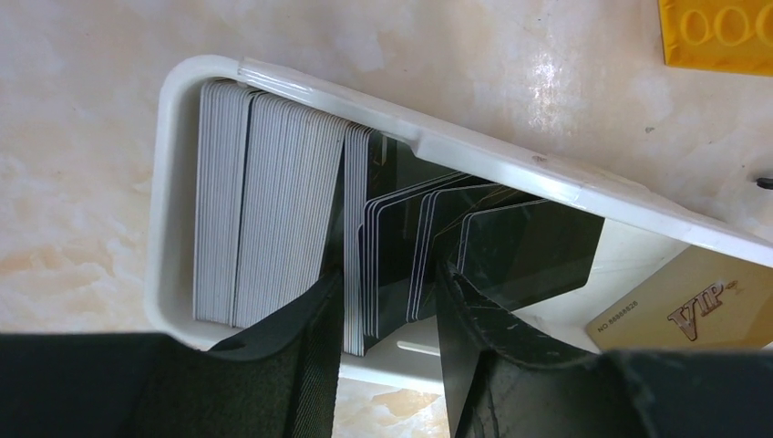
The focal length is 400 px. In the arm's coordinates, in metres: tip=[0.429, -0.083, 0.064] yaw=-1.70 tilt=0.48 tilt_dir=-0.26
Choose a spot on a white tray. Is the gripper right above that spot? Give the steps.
White tray: at (401, 360)
Where the gripper would land: (393, 270)
Gap right in the picture ≈ 0.003 m
Gap up in the picture ≈ -0.035 m
Picture right, in the arm's axes = (cos(yaw), sin(yaw)) = (cos(-1.70), sin(-1.70)) = (-0.129, -0.992)
Picture up, in the arm's axes = (-sin(yaw), cos(yaw)) = (0.992, -0.129)
Move = gap right × picture right + gap up × picture up = 0.003 × (-0.129, -0.992) + (-0.035) × (0.992, -0.129) = (-0.035, 0.002) m
New position = tip + move = (0.429, -0.083) + (-0.035, 0.002) = (0.394, -0.081) m
Length of the move = √((-0.035)² + 0.002²) = 0.035 m
Lined up (within 0.02 m)? 0.035 ≥ 0.02, so no
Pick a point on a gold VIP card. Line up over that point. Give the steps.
Gold VIP card: at (699, 306)
Where the gripper would land: (393, 270)
Gap right in the picture ≈ 0.147 m
Gap up in the picture ≈ -0.034 m
Picture right, in the arm's axes = (cos(yaw), sin(yaw)) = (cos(-1.70), sin(-1.70)) = (-0.129, -0.992)
Picture up, in the arm's axes = (-sin(yaw), cos(yaw)) = (0.992, -0.129)
Move = gap right × picture right + gap up × picture up = 0.147 × (-0.129, -0.992) + (-0.034) × (0.992, -0.129) = (-0.053, -0.141) m
New position = tip + move = (0.429, -0.083) + (-0.053, -0.141) = (0.376, -0.224) m
Length of the move = √((-0.053)² + (-0.141)²) = 0.151 m
Lined up to begin with (within 0.02 m)? 0.151 ≥ 0.02, so no
